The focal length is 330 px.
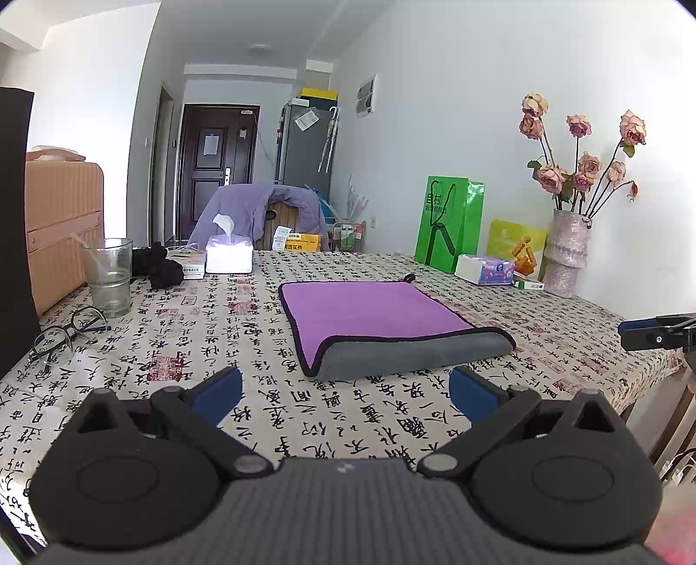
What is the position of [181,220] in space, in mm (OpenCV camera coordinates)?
(-2456, -1027, 4323)

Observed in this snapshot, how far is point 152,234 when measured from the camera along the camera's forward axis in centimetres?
348.1

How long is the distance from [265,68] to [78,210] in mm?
4589

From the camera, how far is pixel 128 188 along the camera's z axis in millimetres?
2286

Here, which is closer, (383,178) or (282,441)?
(282,441)

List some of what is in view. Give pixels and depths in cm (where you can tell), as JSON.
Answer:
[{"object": "flower vase", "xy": [566, 252], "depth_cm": 72.3}, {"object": "purple towel", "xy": [369, 313], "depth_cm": 51.5}, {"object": "glass", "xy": [109, 276]}, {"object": "green bag", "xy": [447, 223], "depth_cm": 86.2}]

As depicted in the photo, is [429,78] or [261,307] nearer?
[261,307]

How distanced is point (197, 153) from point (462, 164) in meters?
4.194

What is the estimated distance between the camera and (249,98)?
4.104m

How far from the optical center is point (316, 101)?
2992 mm

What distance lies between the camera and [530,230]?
34.23 inches

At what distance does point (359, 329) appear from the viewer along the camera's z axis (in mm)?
451

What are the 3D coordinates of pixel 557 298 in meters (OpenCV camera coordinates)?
(0.575, 0.025, 0.749)

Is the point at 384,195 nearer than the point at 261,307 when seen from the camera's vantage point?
No

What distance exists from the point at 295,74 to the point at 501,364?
4.887 m

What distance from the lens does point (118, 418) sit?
0.215ft

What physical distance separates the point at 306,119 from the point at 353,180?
97.1cm

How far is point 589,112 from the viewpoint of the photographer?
66.6 cm
